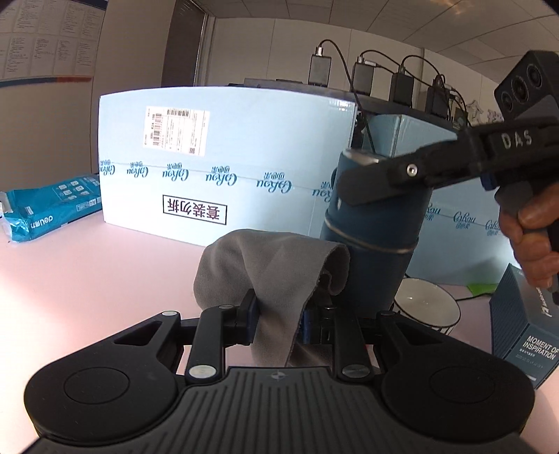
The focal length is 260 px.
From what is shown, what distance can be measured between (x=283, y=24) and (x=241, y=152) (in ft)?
13.49

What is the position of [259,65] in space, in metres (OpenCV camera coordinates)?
(-0.292, -2.570, 3.369)

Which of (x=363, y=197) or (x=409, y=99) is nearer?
(x=363, y=197)

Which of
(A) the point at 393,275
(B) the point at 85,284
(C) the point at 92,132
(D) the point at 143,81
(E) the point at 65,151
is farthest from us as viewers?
(D) the point at 143,81

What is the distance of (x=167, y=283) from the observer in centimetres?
35.4

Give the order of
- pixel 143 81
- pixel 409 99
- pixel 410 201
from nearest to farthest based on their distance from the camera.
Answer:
1. pixel 410 201
2. pixel 409 99
3. pixel 143 81

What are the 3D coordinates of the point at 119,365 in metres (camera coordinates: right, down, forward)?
(-0.045, 0.038, 0.057)

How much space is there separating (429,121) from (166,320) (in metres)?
0.52

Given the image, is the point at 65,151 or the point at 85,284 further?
the point at 65,151

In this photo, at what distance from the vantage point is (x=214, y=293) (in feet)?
0.47

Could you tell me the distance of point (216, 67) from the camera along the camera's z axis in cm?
343.1

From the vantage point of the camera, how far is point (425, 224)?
0.39 m

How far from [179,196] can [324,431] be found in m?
0.44

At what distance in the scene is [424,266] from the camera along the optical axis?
420 millimetres

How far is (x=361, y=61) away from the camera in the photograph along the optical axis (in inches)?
15.97

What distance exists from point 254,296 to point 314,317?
0.03 meters

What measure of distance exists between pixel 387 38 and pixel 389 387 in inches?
179.57

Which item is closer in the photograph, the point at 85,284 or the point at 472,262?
the point at 85,284

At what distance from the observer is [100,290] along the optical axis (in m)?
0.30

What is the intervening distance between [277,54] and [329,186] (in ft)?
12.89

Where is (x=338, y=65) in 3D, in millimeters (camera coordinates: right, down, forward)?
(890, -2513, 3234)

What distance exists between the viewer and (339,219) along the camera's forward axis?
0.14 meters

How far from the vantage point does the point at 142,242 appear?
1.452 feet
